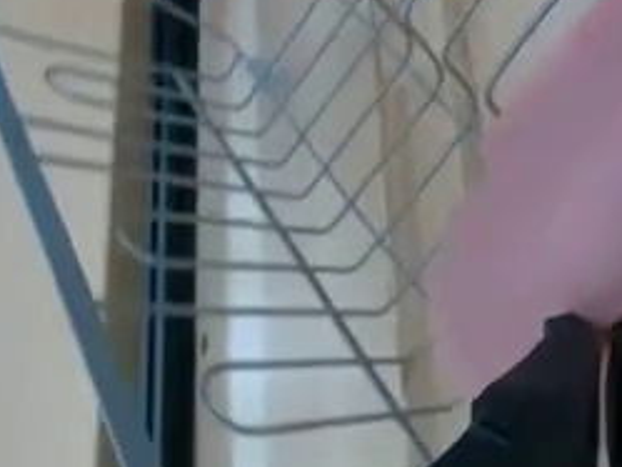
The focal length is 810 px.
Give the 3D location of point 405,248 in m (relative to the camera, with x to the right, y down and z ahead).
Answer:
(0.043, 0.007, 0.360)

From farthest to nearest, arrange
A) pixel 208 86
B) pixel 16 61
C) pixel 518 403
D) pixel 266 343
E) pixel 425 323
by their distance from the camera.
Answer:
pixel 16 61 → pixel 208 86 → pixel 266 343 → pixel 425 323 → pixel 518 403

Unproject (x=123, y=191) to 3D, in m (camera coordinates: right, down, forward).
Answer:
(-0.115, -0.027, 0.556)

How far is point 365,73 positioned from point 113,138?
0.237 metres

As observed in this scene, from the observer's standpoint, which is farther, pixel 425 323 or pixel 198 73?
pixel 198 73

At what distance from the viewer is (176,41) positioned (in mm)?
550

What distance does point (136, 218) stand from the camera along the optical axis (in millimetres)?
535

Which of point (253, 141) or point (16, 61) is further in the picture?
point (16, 61)

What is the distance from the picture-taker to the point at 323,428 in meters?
0.372

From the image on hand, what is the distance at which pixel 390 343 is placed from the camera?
0.354 metres

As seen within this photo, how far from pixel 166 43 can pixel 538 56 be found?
29.9 cm

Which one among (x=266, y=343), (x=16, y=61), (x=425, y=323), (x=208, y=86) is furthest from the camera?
(x=16, y=61)

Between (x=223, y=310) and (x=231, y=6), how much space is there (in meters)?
0.197

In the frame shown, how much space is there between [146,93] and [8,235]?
0.555ft

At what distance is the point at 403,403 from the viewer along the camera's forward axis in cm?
34.2

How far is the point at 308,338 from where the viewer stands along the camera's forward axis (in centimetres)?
39.3

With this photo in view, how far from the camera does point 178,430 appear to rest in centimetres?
44.3

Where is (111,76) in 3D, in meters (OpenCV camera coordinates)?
(-0.136, -0.111, 0.614)

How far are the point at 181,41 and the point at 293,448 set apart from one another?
28.5cm

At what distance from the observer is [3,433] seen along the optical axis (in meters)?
0.591

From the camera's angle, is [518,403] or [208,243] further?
[208,243]

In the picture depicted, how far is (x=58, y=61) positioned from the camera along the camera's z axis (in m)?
0.676

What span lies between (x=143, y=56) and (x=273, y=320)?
25.9cm
